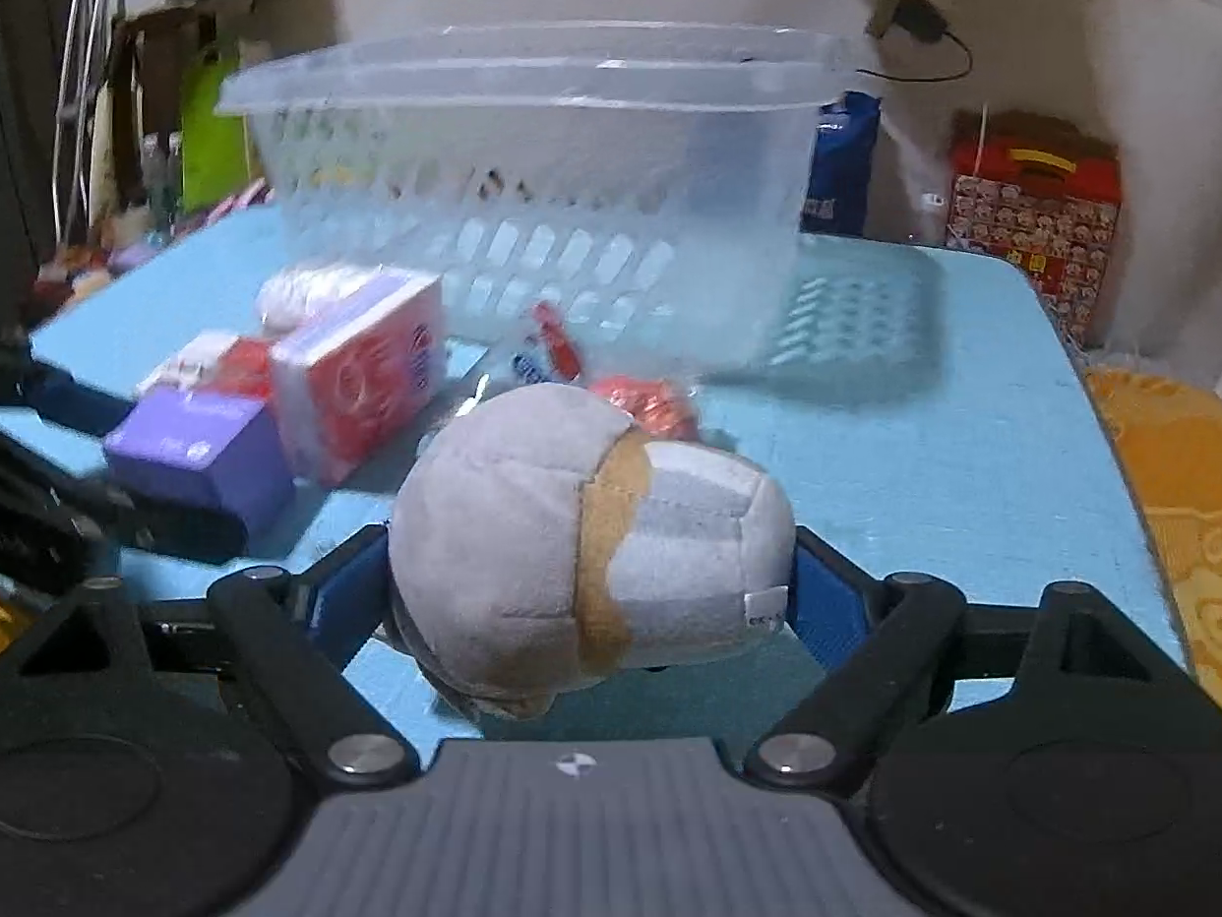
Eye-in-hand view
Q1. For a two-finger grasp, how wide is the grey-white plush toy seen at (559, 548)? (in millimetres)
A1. 64

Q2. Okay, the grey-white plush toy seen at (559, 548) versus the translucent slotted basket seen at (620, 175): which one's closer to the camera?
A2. grey-white plush toy

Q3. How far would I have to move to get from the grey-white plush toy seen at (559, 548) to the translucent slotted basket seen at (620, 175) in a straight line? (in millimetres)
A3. 179

